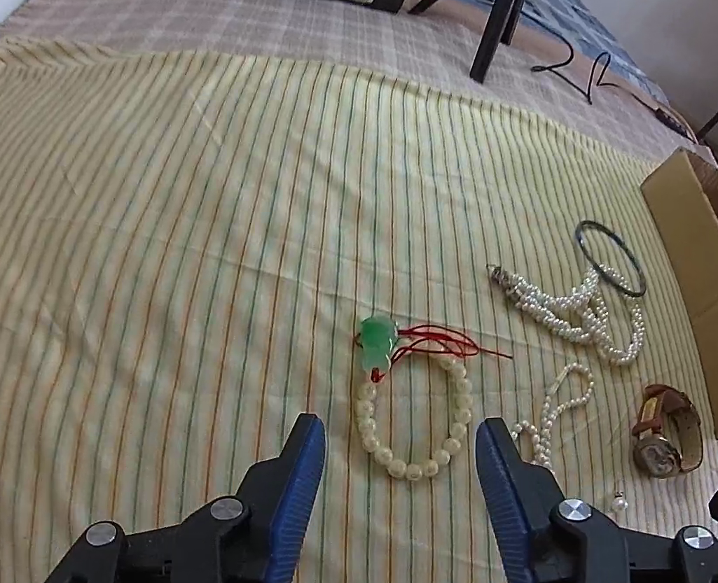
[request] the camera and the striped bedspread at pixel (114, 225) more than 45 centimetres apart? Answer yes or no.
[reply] no
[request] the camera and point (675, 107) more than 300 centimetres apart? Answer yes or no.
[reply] no
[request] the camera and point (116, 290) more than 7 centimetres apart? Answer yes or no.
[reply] yes
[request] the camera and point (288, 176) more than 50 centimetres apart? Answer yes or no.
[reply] no
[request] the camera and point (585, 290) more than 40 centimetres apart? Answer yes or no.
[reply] no
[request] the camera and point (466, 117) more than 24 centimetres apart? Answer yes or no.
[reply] yes
